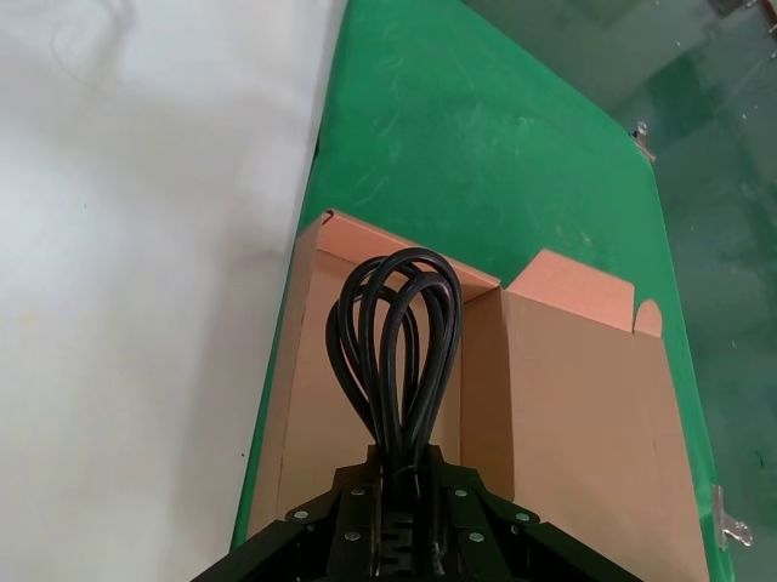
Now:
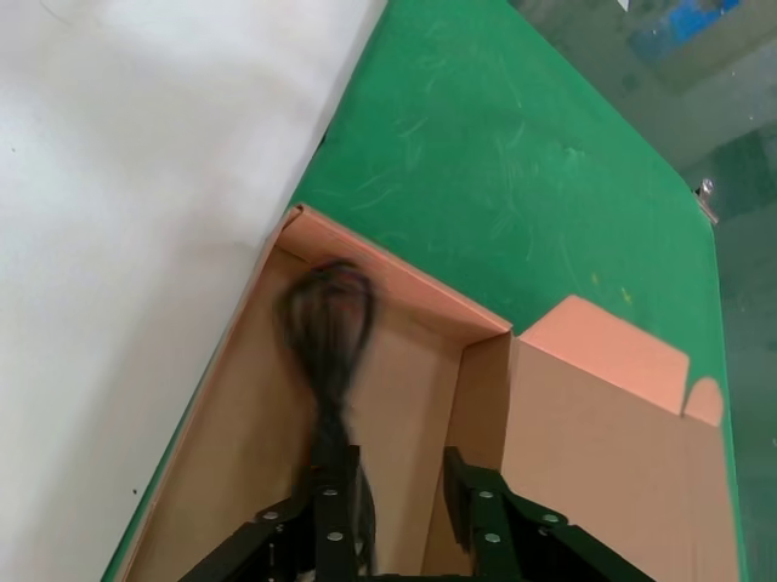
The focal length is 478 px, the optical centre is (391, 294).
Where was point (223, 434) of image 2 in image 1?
[297, 402]
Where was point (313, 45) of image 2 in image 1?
[291, 65]
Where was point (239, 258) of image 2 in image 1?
[274, 262]
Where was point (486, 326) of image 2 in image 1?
[481, 285]
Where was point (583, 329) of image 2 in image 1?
[556, 273]
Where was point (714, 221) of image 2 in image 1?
[652, 158]
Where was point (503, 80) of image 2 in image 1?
[454, 66]
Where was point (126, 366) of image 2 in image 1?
[212, 363]
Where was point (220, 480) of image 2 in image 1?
[302, 437]
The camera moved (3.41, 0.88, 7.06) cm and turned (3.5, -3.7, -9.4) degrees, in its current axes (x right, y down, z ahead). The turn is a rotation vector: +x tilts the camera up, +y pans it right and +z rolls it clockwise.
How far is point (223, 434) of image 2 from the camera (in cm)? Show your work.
In image 1: (297, 402)
Lens distortion: small
With the camera's turn undone = (297, 402) rotated by (-3.5, 3.7, 9.4) degrees = (309, 417)
Shift in x = 309 - 223 = 86 px
Pixels from centre = 309 - 391 = -82 px
Depth = (focal length * move right - pixels from centre * move ahead) / shift = (478 * 3.41 - (-82) * 7.06) / 86 = (1629.98 - (-578.92)) / 86 = 2208.9 / 86 = 25.7 cm
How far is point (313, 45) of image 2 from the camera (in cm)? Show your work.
In image 1: (291, 65)
Lens distortion: small
With the camera's turn undone = (291, 65) rotated by (-3.5, 3.7, 9.4) degrees = (360, 91)
Shift in x = 360 - 313 = 47 px
Pixels from centre = 360 - 391 = -31 px
Depth = (focal length * move right - pixels from centre * move ahead) / shift = (478 * 3.41 - (-31) * 7.06) / 47 = (1629.98 - (-218.86)) / 47 = 1848.84 / 47 = 39.3 cm
